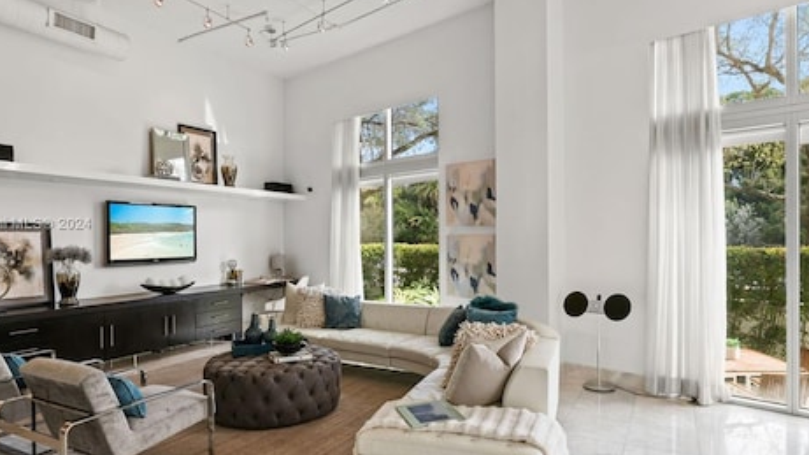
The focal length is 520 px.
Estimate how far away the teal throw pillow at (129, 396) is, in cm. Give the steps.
Edges: (119, 375), (138, 418)
True size ≈ 28.4 cm
Apparent size = √((138 - 119)² + (418 - 375)²) = 47 px
Depth = focal length × true size / apparent size = 520 × 28.4 / 47 = 314.2 cm
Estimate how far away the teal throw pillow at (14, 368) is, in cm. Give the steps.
Edges: (8, 353), (25, 387)
True size ≈ 26.3 cm
Apparent size = √((25 - 8)² + (387 - 353)²) = 38 px
Depth = focal length × true size / apparent size = 520 × 26.3 / 38 = 359.9 cm
